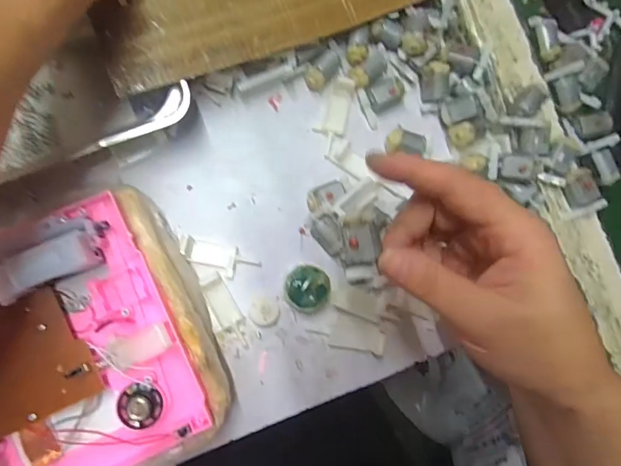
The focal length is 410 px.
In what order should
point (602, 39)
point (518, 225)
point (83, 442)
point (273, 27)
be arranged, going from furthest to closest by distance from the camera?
point (602, 39)
point (273, 27)
point (83, 442)
point (518, 225)

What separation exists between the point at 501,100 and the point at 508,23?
2.47 inches

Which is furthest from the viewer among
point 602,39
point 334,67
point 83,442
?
point 602,39

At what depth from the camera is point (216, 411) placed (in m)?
0.26

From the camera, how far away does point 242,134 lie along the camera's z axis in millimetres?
311

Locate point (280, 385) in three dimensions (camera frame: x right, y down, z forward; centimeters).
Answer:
(-2.3, 11.3, 30.1)

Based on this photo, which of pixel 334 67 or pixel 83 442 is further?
pixel 334 67

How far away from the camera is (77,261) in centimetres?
22.9

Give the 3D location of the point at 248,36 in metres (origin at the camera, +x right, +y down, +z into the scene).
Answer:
(-0.043, -0.136, 0.278)

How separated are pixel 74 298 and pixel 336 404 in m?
0.28

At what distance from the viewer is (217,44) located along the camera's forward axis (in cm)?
27.2

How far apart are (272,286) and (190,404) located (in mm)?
98

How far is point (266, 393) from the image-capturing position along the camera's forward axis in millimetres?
299

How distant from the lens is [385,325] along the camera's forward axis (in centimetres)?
31.4

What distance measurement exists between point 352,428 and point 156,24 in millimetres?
398

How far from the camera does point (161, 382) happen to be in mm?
256

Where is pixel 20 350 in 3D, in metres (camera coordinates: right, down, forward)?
(-0.180, 0.073, 0.240)

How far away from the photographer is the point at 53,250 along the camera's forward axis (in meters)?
0.22

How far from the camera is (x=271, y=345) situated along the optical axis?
0.30m

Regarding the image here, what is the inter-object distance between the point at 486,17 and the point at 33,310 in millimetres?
392

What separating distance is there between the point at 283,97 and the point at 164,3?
0.341 ft

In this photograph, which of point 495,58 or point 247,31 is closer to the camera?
point 247,31

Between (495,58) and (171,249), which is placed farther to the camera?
(495,58)
